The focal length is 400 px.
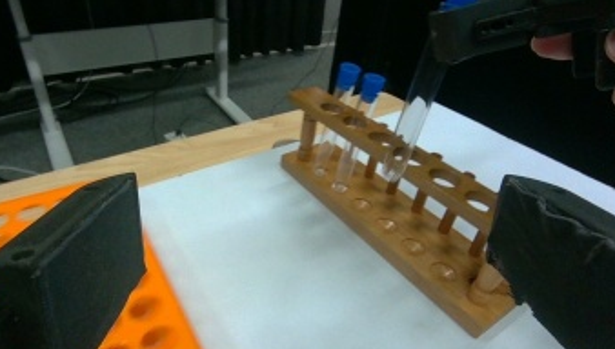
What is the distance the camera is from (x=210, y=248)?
316mm

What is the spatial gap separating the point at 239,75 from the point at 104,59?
839 mm

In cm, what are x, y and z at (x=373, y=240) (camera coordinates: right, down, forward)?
(5.5, 5.6, 33.5)

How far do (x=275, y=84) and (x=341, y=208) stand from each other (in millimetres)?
1922

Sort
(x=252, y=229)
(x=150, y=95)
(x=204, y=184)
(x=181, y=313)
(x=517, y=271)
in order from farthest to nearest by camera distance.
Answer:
(x=150, y=95), (x=204, y=184), (x=252, y=229), (x=181, y=313), (x=517, y=271)

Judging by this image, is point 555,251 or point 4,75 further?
point 4,75

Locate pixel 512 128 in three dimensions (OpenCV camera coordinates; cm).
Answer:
(54.2, -12.3, 109.1)

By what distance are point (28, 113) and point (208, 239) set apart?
177.3 cm

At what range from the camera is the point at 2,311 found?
0.057 metres

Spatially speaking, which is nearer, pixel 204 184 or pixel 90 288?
pixel 90 288

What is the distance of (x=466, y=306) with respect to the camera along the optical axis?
0.927 feet

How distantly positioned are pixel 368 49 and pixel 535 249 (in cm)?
147.2

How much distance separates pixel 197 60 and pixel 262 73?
38.3 cm

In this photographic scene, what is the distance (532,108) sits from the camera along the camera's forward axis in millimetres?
1034

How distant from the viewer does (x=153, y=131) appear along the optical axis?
1.637 meters

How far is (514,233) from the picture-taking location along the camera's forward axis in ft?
0.284

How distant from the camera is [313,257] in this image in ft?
1.057

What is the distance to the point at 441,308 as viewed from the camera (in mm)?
295

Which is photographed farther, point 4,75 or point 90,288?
point 4,75

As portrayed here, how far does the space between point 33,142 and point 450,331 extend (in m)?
1.699

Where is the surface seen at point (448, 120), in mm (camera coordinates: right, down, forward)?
(194, -74, 564)

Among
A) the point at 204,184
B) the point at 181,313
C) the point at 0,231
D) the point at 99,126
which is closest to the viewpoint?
the point at 181,313

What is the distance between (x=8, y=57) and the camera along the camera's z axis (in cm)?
170.2
